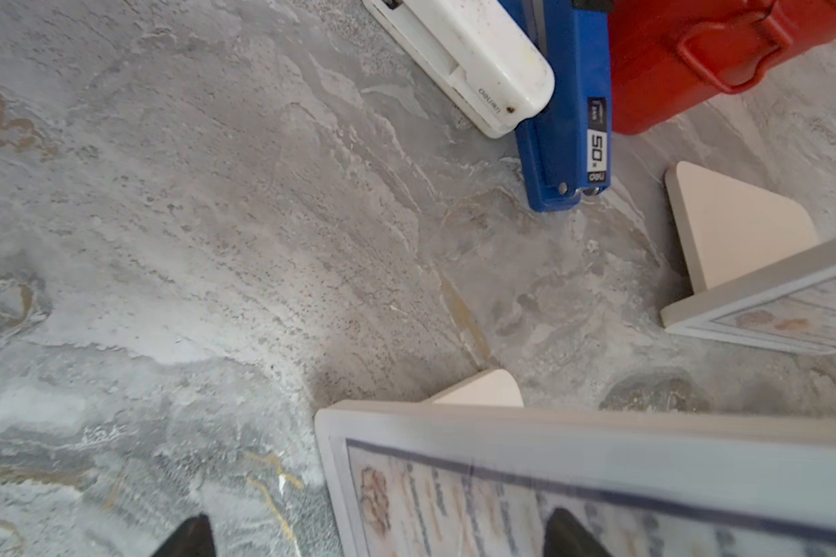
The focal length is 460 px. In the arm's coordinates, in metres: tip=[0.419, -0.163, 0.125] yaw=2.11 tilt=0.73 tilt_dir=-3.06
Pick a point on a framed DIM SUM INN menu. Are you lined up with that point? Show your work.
Framed DIM SUM INN menu: at (824, 544)
Where the gripper would land if lowered straight down: (284, 442)
Gap right in the image ≈ 0.052 m
Gap up in the image ≈ 0.007 m (measured parallel to the ground, though from here the point appears below the landing spot)
Image right, in the arm's axes = (cos(yaw), sin(yaw)) = (cos(2.11), sin(2.11)) = (-0.513, 0.858)
Image up, in the arm's axes = (-sin(yaw), cos(yaw)) = (-0.858, -0.513)
Move = gap right * image right + gap up * image up = 0.052 * (-0.513, 0.858) + 0.007 * (-0.858, -0.513) = (-0.033, 0.041) m
Goal = tip + move = (0.419, -0.163) + (-0.033, 0.041) = (0.386, -0.122) m
Distance to move = sqrt((-0.033)^2 + 0.041^2) = 0.053 m
Lined up (within 0.02 m)? 0.053 >= 0.02, so no
